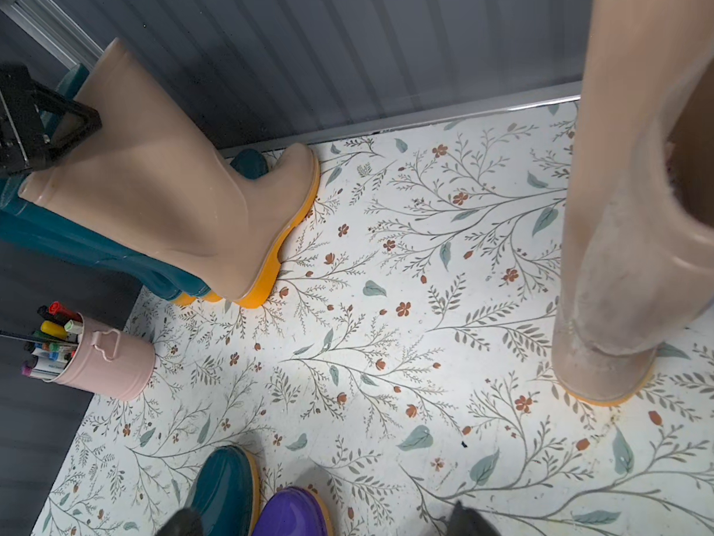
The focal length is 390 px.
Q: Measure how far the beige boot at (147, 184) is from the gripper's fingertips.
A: 0.380 m.
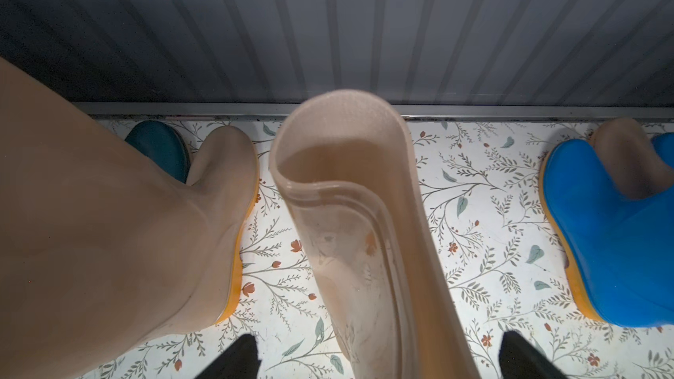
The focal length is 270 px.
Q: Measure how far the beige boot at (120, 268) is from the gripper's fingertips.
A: 0.199 m.
